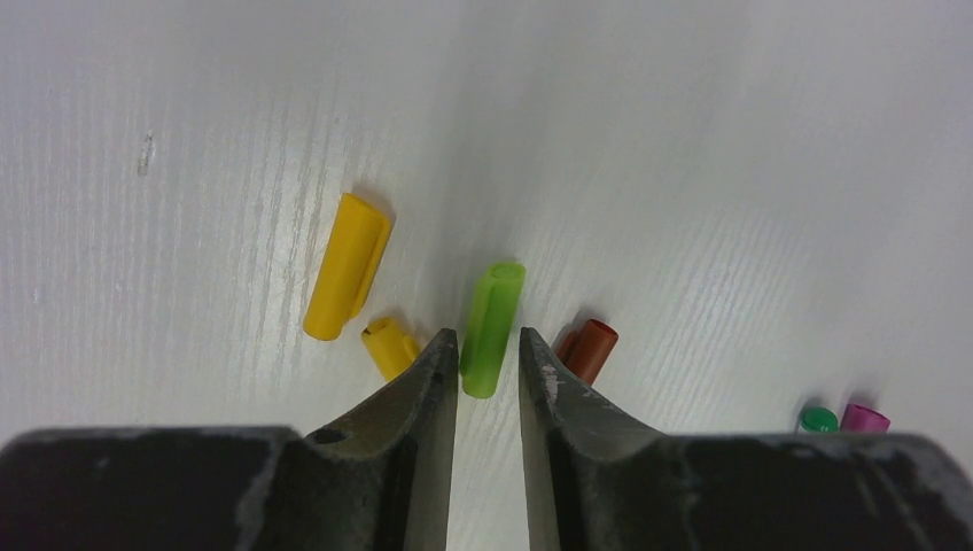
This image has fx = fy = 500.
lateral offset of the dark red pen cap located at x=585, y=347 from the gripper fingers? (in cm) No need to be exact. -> 3 centimeters to the right
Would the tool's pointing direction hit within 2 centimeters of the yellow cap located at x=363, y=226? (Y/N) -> N
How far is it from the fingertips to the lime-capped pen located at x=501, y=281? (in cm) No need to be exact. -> 2 centimeters
